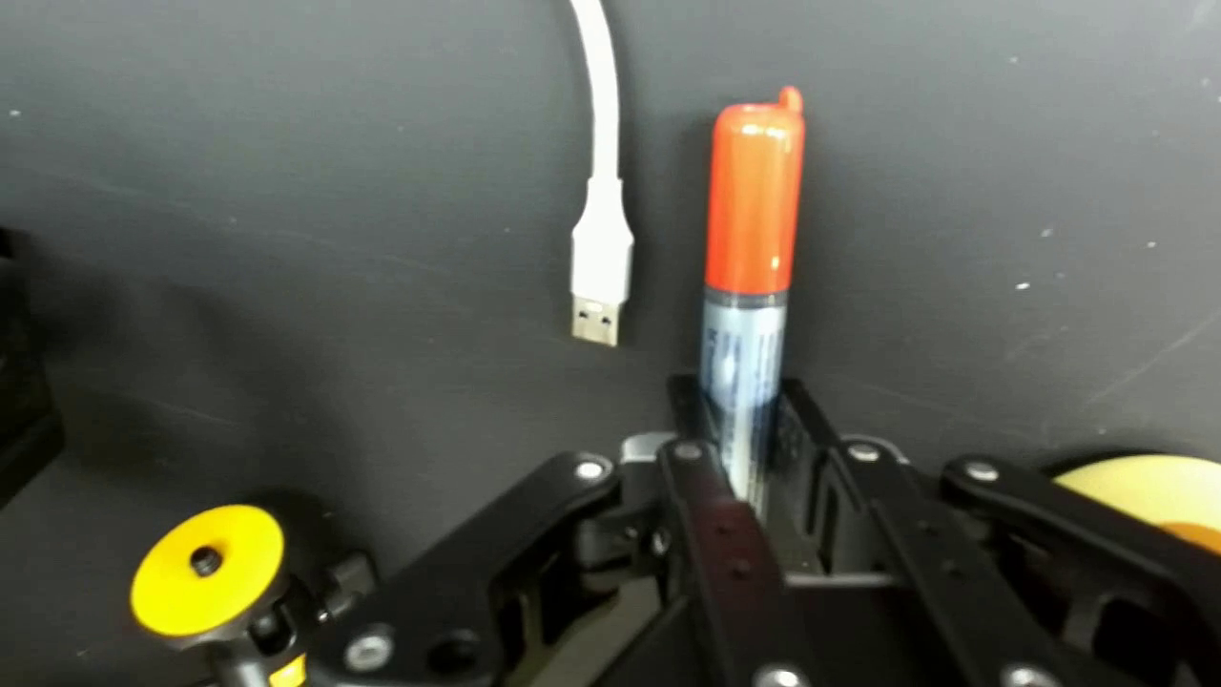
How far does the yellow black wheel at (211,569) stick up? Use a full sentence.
As it sits, the yellow black wheel at (211,569) is 4.9 centimeters tall.
